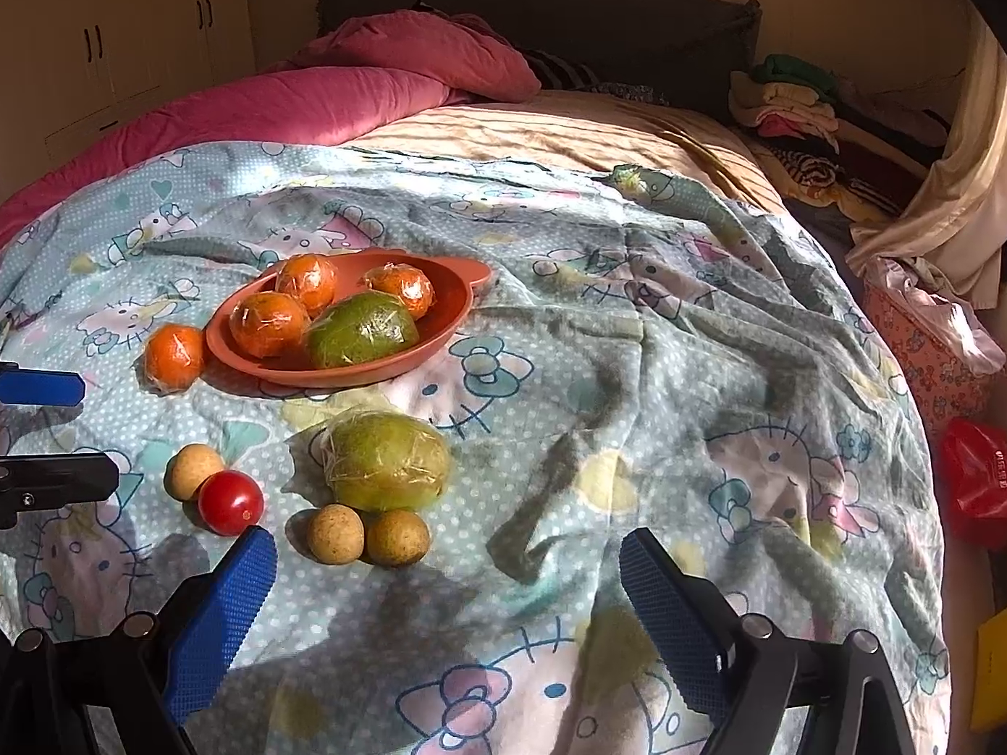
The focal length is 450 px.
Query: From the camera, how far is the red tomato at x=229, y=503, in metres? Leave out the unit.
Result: 0.163
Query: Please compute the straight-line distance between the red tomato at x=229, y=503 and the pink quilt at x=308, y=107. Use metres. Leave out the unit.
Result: 0.662
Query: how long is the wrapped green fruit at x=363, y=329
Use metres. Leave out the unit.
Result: 0.053
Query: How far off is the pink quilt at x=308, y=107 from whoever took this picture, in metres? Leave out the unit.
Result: 0.556
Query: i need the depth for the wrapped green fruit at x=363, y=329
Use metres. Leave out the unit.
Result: 0.194
